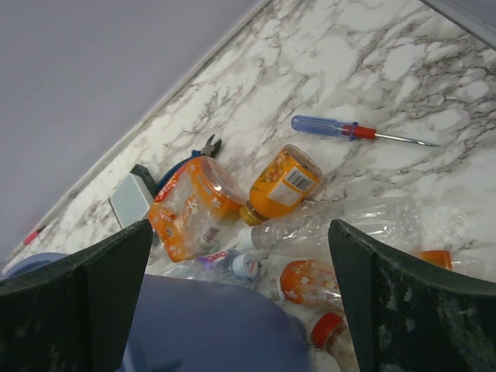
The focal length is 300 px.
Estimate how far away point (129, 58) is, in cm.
57.3
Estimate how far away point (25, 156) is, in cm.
64.5
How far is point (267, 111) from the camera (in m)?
0.490
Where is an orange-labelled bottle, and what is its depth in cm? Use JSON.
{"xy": [291, 176], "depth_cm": 36.7}
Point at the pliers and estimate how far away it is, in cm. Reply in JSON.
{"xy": [211, 149], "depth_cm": 51.1}
